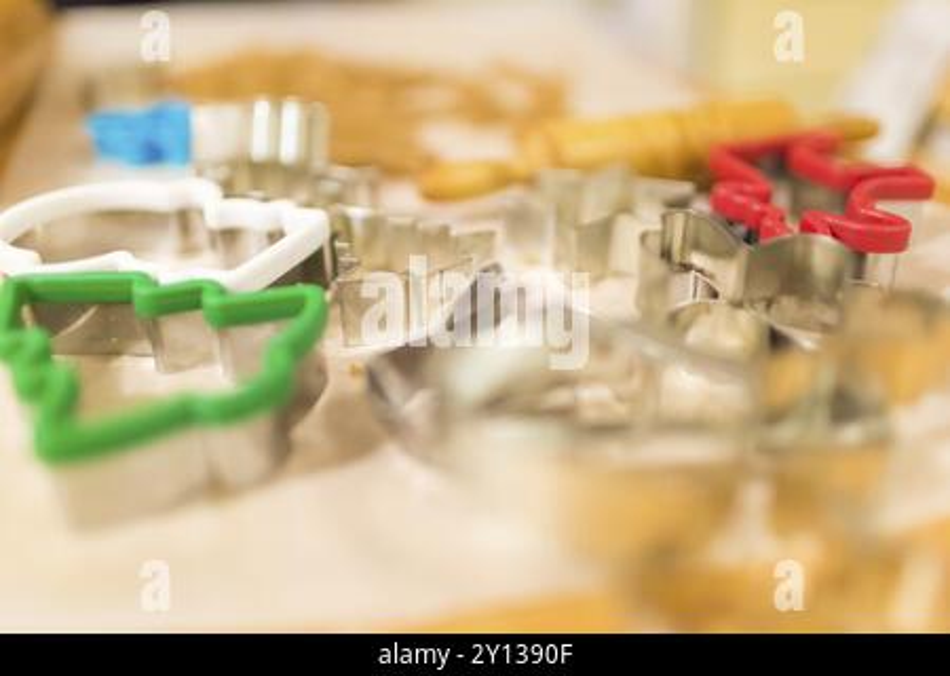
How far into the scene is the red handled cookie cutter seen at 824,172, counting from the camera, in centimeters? 56.6 centimetres
